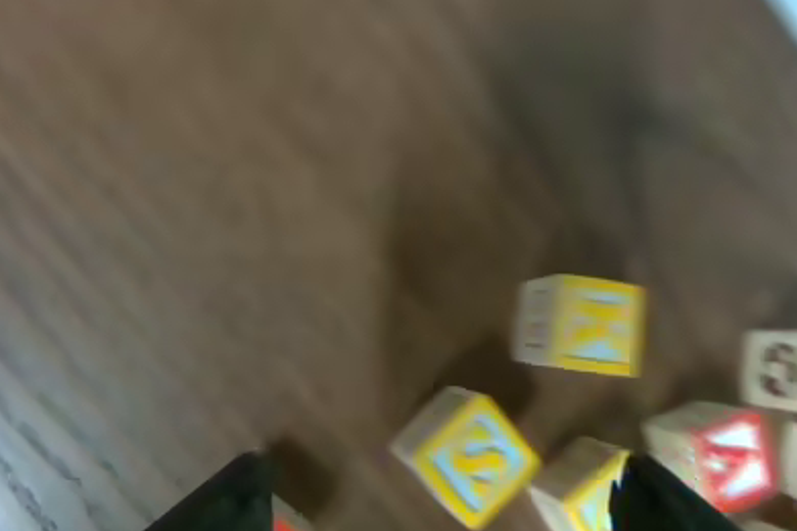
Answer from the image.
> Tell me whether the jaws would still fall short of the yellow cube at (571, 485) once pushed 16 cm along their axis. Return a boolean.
false
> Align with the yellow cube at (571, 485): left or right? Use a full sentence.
Aligning the TCP with the yellow cube at (571, 485) requires a shift to the right.
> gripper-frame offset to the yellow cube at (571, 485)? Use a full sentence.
The hand-frame displacement from the fingertips to the yellow cube at (571, 485) is 4.4 cm right, 8.8 cm down and 9.1 cm forward.
